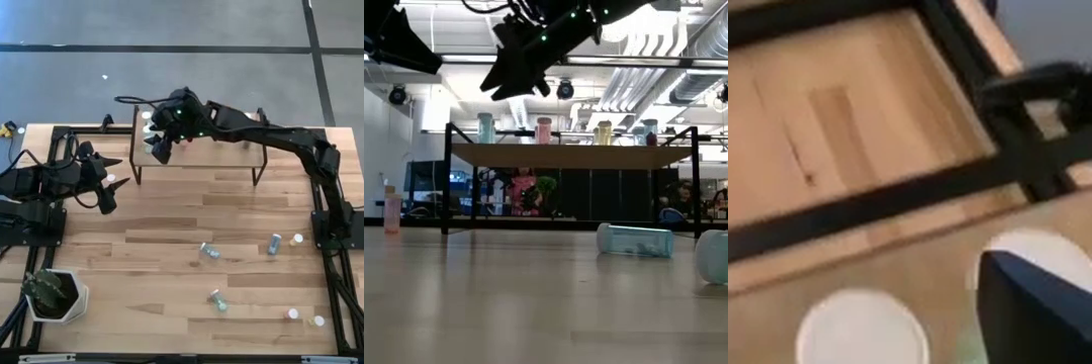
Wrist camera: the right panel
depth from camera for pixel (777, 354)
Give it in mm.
203
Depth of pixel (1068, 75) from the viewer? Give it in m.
0.415
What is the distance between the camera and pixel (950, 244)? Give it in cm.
22.9
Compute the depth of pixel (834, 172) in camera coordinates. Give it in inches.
16.6
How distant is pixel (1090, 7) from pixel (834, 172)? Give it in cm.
156.2
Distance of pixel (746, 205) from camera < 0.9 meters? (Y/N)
Y
